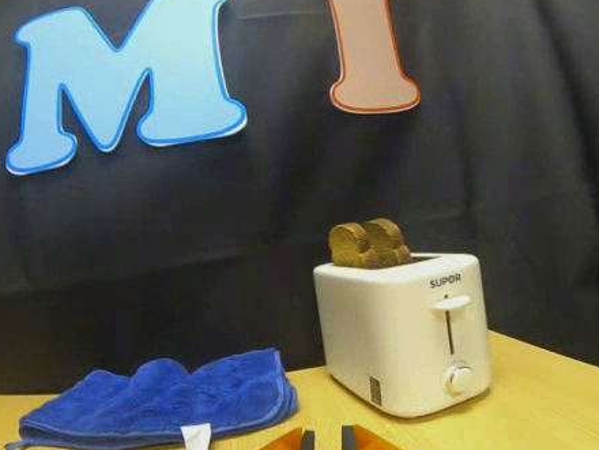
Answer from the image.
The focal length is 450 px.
The z-distance from the camera to the surface at (223,379) is 479 millimeters.
Ranking the surface at (247,300) and the surface at (392,252) by depth, the farther comes out as the surface at (247,300).
The range offset of the surface at (455,55) beyond the surface at (260,198) is 101 millimeters.
Comparing the surface at (545,322) with the surface at (135,408), the object at greater depth is the surface at (545,322).
As the crow flies, the surface at (455,55) to the surface at (392,252) is 515 millimeters.
